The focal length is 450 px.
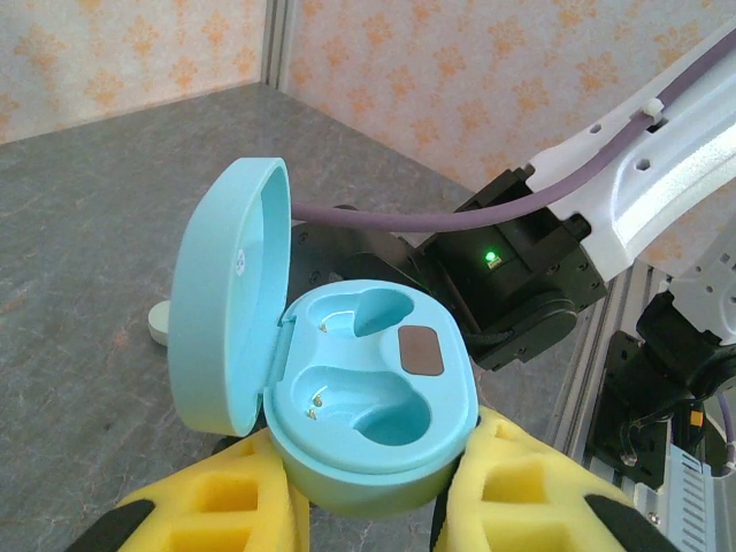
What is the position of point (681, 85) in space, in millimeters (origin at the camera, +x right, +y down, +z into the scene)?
(144, -86, 202)

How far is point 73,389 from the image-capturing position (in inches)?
13.87

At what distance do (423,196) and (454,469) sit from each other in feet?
2.150

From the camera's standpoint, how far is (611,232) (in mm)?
203

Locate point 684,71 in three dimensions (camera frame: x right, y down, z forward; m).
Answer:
(0.146, -0.093, 0.204)

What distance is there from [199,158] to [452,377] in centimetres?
62.8

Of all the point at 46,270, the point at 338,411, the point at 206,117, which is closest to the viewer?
the point at 338,411

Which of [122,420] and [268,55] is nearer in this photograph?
[122,420]

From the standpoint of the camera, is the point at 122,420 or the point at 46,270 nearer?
the point at 122,420

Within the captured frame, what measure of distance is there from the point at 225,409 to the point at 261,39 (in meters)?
0.930

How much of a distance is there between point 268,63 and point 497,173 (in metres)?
0.491

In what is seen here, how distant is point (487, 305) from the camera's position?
225mm

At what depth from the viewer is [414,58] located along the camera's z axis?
0.755 meters

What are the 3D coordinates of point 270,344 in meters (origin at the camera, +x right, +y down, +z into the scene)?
(-0.019, 0.014, 0.095)

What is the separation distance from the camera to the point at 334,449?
7.0cm

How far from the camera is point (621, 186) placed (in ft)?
0.665

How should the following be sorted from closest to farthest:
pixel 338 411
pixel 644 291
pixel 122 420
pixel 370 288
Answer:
pixel 338 411
pixel 370 288
pixel 122 420
pixel 644 291

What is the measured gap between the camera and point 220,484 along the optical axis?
0.228ft

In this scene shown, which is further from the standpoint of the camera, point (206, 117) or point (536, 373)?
point (206, 117)

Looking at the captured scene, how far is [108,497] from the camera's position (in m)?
0.305

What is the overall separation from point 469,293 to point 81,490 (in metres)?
0.290

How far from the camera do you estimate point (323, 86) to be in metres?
0.872
